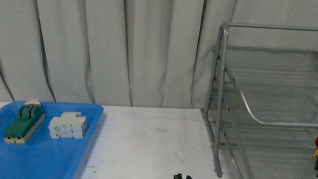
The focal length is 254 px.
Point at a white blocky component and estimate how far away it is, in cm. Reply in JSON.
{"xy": [66, 126], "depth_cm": 57.9}
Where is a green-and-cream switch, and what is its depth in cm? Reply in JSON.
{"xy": [23, 123], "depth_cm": 59.6}
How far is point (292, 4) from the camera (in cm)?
56.8
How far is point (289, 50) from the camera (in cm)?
62.1
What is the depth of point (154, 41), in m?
0.629
